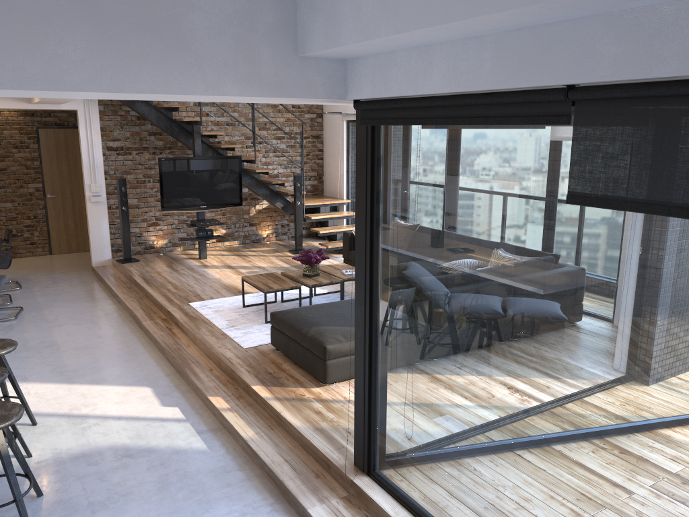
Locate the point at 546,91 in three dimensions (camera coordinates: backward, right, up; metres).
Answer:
(-1.91, 0.65, 0.56)

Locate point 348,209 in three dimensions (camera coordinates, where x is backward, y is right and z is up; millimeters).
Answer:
(-10132, 74, 984)

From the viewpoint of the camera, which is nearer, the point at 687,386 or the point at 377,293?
the point at 687,386

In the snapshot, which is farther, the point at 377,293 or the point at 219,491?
the point at 219,491

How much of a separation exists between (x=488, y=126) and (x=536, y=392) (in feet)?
3.42

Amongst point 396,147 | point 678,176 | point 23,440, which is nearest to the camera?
point 678,176

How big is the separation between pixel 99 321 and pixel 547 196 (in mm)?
5798

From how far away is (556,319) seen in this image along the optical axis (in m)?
2.15

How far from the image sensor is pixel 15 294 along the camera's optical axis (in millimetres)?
7760

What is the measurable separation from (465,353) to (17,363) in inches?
181

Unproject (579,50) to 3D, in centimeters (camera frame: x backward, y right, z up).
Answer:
(-176, 69, 64)

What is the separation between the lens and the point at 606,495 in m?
2.06

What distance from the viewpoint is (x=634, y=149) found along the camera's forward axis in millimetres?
1718

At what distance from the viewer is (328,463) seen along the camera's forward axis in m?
3.58

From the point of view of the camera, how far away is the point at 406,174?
2.81 metres

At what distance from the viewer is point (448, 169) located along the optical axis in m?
2.55

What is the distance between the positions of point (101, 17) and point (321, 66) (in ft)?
3.15

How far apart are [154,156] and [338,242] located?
121 inches

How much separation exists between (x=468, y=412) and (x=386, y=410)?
66cm

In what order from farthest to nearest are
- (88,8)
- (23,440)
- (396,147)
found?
(23,440) > (396,147) > (88,8)

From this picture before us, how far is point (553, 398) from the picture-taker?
2.21 meters

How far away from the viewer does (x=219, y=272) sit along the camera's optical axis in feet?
26.6

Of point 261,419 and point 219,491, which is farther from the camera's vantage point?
point 261,419
